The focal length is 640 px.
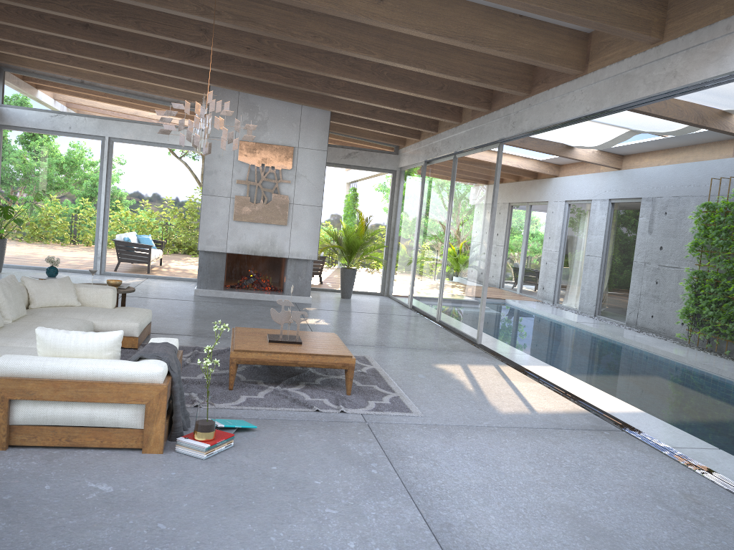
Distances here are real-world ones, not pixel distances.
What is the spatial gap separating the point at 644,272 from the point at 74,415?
35.2 ft

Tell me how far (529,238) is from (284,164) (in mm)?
8301

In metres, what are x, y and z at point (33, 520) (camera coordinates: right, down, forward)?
(-1.50, 1.11, 2.86)

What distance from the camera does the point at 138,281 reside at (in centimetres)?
1204

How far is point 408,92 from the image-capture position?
823cm

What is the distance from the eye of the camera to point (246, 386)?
17.6 ft

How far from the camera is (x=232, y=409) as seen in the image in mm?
4768

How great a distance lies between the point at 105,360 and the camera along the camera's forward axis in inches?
148

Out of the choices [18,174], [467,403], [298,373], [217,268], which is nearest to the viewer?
[467,403]

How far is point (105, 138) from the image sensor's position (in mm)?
12247

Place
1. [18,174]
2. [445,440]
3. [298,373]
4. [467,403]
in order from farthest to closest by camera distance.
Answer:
1. [18,174]
2. [298,373]
3. [467,403]
4. [445,440]

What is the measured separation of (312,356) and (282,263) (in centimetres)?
739

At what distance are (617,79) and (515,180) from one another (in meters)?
12.4

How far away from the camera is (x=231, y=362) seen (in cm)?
520

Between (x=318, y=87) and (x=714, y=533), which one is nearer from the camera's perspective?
(x=714, y=533)

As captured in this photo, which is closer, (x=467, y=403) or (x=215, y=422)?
(x=215, y=422)

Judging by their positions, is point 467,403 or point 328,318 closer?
point 467,403

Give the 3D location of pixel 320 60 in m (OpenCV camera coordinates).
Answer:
(-0.59, -2.69, 7.95)

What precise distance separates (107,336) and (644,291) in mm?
10404

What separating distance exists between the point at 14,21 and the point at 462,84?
233 inches

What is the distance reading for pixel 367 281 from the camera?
1358cm

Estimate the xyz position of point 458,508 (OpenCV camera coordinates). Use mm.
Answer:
(492, 1259, 3421)

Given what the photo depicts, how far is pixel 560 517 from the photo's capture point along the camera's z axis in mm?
3438
